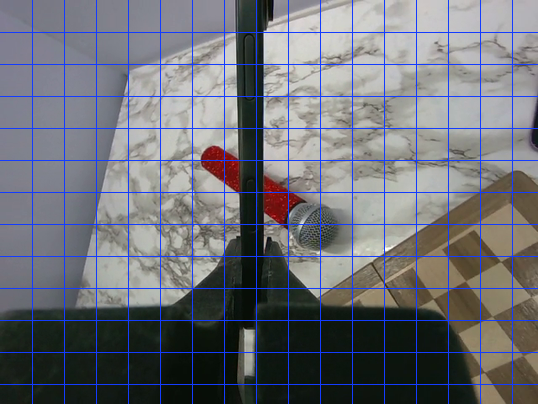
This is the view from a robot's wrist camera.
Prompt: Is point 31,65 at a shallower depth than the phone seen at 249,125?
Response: no

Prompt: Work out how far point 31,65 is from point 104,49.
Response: 0.138 m

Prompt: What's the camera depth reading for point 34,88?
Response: 0.644 m

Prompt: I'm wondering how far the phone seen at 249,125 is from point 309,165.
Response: 0.316 m

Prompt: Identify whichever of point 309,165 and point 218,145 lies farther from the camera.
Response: point 218,145

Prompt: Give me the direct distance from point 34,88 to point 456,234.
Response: 0.767 m

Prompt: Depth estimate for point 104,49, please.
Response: 0.680 m

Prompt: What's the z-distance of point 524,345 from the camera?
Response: 0.239 m

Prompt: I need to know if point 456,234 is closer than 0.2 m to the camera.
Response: no

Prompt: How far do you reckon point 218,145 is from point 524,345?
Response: 0.431 m

